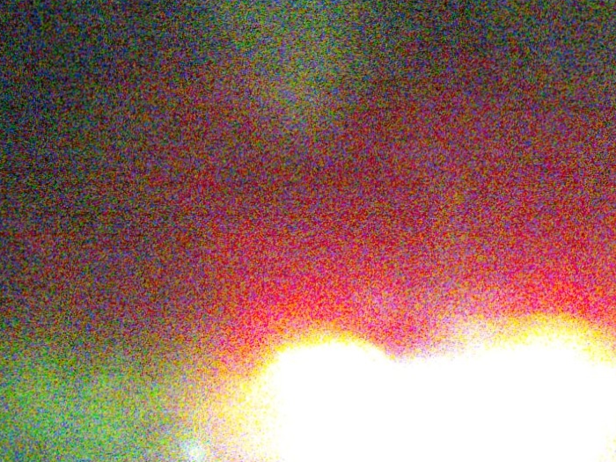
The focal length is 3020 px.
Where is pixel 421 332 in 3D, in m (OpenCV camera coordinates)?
(0.62, 0.55, 16.45)

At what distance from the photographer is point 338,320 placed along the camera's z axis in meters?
16.6

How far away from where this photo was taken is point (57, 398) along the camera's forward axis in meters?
38.8

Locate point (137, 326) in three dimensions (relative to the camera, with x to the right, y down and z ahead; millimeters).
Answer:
(-2248, 1250, 39845)

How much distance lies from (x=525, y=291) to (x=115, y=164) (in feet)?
64.0

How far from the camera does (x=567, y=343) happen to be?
1648 centimetres

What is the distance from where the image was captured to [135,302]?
133 feet

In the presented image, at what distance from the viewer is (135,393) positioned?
39.4 meters

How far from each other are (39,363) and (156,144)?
15.1ft

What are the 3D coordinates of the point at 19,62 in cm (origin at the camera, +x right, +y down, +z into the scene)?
(-307, -178, 3218)

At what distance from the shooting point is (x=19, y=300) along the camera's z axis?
34558mm

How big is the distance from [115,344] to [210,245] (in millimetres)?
2899

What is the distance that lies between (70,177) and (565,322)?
19497mm

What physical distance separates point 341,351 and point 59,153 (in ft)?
60.2

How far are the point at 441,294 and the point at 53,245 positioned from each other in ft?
60.3

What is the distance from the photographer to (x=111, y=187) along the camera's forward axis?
35.9 meters

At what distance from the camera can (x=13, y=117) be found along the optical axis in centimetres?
3460

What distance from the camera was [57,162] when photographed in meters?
34.6

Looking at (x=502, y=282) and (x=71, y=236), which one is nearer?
(x=502, y=282)
